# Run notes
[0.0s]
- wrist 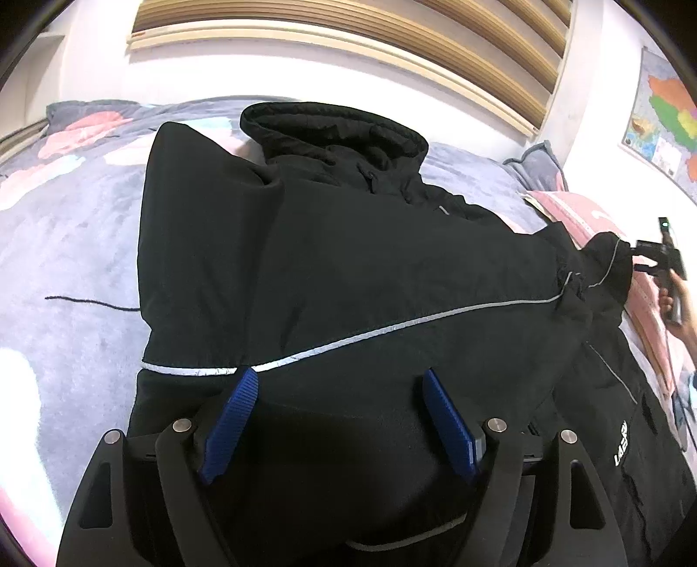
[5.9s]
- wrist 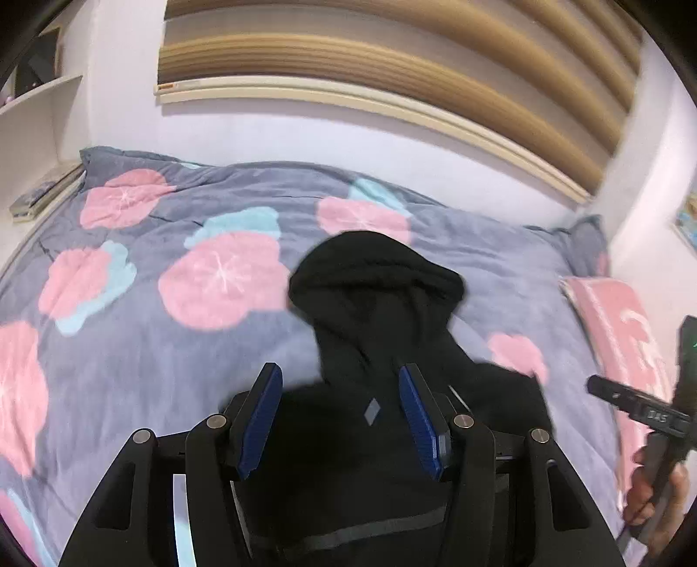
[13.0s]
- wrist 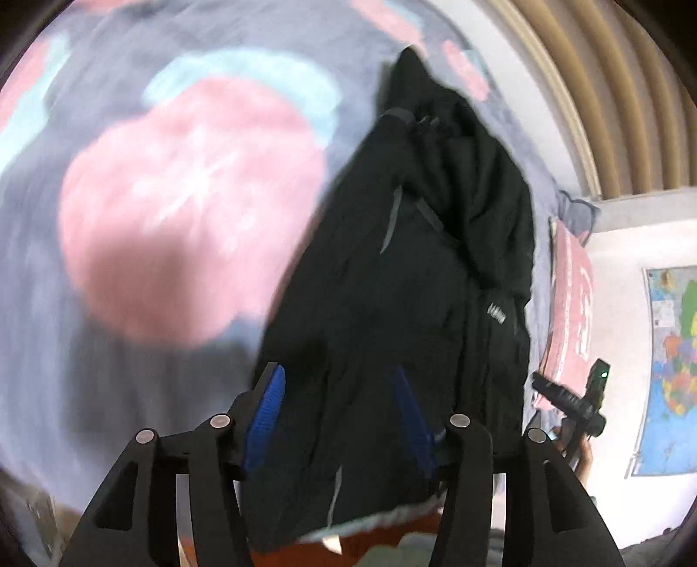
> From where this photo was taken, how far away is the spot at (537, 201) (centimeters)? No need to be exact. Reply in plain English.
Roughly 71 centimeters from the viewpoint.
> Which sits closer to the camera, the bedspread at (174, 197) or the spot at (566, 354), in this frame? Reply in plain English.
The bedspread at (174, 197) is nearer the lens.
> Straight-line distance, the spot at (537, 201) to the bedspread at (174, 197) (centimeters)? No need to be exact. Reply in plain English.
100 centimeters or so.
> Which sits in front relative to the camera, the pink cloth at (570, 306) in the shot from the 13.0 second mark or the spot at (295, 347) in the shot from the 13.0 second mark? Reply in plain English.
That would be the spot at (295, 347) in the shot from the 13.0 second mark.
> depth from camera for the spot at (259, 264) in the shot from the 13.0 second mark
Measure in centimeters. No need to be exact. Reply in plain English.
Somewhere near 18 centimeters.
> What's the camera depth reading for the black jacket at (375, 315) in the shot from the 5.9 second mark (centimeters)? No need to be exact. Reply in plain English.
Looks like 38 centimeters.
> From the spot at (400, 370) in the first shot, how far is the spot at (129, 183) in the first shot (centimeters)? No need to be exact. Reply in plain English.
I get 31 centimeters.
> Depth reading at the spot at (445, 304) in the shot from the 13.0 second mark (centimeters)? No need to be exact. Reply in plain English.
The depth is 28 centimeters.
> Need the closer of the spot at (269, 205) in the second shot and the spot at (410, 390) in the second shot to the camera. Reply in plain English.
The spot at (410, 390) in the second shot.
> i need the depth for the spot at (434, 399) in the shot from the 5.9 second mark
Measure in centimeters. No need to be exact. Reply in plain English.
I'd estimate 9 centimeters.
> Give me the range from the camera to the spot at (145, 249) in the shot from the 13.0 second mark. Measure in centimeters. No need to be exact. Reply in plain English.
It's roughly 13 centimeters from the lens.
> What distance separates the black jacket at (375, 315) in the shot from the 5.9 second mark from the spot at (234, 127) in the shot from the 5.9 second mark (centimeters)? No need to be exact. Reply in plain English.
Around 59 centimeters, point to point.
